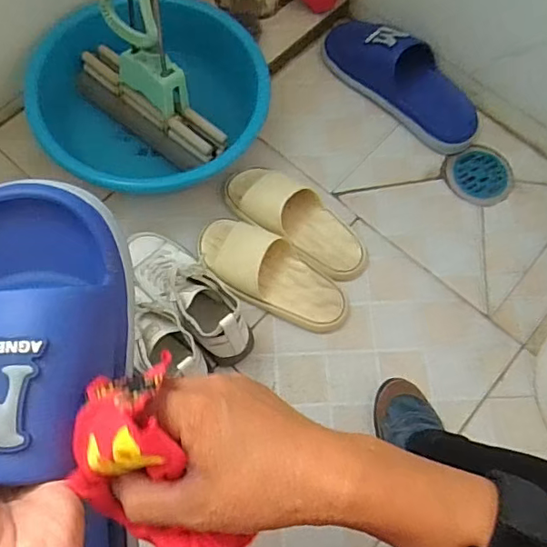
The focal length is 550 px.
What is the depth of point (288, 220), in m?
0.763
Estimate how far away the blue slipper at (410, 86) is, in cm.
88.7
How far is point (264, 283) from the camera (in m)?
0.720
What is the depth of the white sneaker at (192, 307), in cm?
72.8
